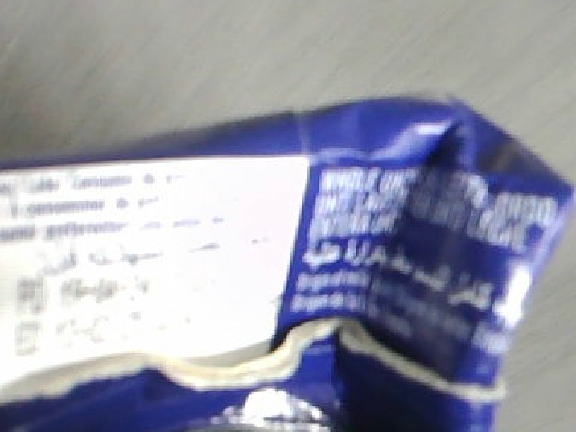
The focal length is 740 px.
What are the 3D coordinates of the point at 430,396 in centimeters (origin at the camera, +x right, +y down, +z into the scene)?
(1.4, 1.8, 7.6)

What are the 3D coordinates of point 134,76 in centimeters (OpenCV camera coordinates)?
(-8.2, -7.4, 39.4)

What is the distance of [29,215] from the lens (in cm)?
6.2

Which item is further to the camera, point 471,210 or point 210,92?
point 210,92

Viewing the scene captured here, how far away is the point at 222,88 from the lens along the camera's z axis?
0.395 meters

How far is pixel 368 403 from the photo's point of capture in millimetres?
83

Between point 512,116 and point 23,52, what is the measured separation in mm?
261

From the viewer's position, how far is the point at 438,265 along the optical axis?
7.4 cm

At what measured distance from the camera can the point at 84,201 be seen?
6.3cm

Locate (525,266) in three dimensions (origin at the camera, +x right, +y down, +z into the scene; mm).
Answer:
(21, 5, 68)

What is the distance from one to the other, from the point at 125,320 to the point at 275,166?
0.021 metres

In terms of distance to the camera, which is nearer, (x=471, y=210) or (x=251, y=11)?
(x=471, y=210)

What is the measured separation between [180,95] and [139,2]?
6.0 cm

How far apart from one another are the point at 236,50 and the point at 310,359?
1.103ft

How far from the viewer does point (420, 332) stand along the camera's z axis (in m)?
0.077

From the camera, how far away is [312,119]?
0.237 ft

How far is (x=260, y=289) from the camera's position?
76mm

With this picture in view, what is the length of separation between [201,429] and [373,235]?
2.8 centimetres

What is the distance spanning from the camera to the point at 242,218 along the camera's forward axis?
0.230 ft

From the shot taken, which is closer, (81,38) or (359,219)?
(359,219)
